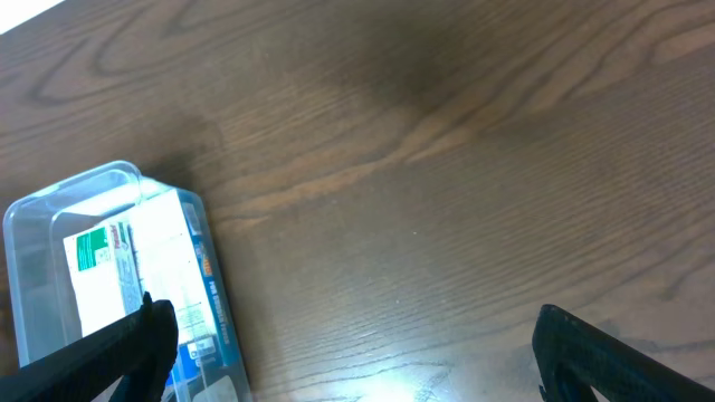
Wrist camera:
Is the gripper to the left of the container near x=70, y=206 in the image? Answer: Nope.
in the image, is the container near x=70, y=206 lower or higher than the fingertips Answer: In the image, the container near x=70, y=206 appears higher than the fingertips.
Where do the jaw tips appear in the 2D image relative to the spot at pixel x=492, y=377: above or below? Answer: In the 2D image, the jaw tips are above the spot at pixel x=492, y=377.
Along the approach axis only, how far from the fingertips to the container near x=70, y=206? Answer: For the fingertips to be even with the container near x=70, y=206, the arm must advance 215 mm.
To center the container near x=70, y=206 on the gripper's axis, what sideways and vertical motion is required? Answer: In the end effector's frame, pointing the fingers straight at the container near x=70, y=206 calls for a shift of 254 mm left and 67 mm down.
